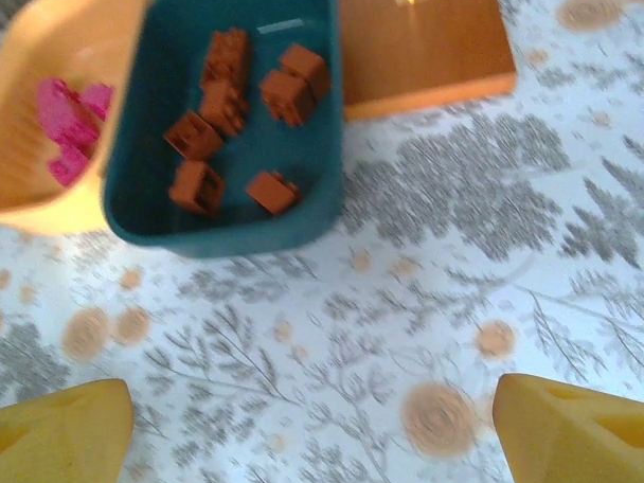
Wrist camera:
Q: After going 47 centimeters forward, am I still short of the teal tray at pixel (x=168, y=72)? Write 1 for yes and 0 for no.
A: 0
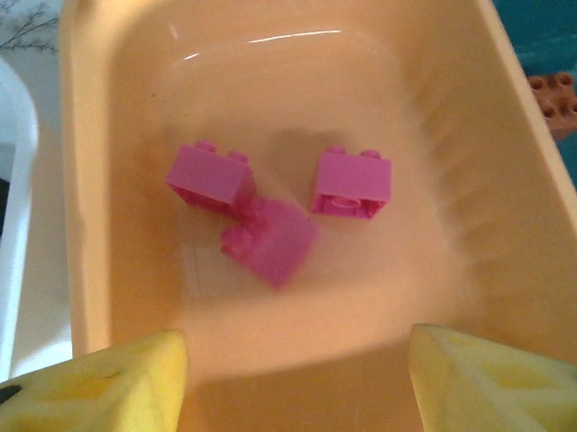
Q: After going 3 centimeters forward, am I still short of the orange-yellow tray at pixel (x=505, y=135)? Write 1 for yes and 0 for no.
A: 1
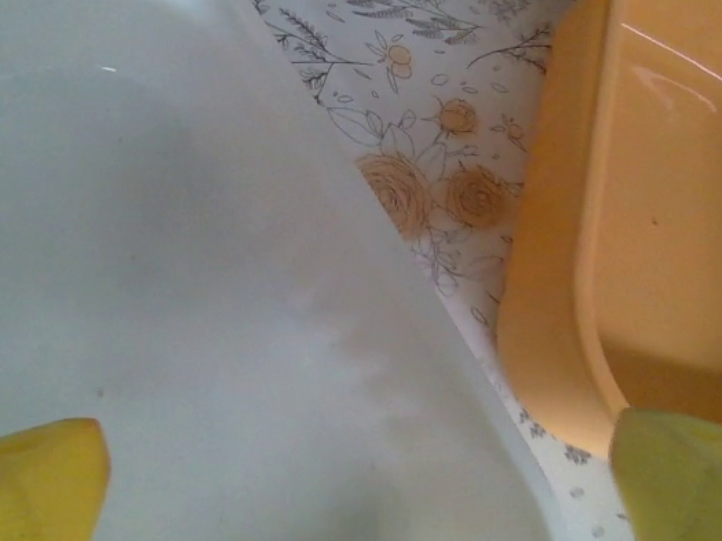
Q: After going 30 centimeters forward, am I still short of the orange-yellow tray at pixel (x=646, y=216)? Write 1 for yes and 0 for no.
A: 0
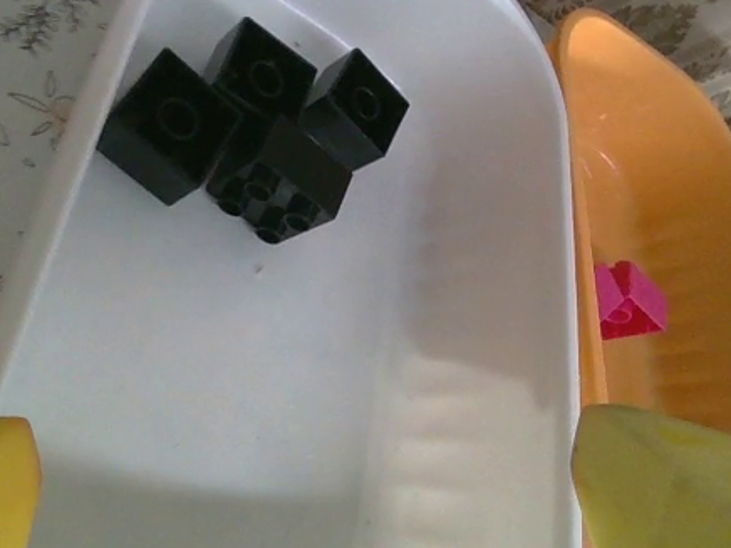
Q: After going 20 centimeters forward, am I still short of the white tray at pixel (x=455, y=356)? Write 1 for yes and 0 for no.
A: 0
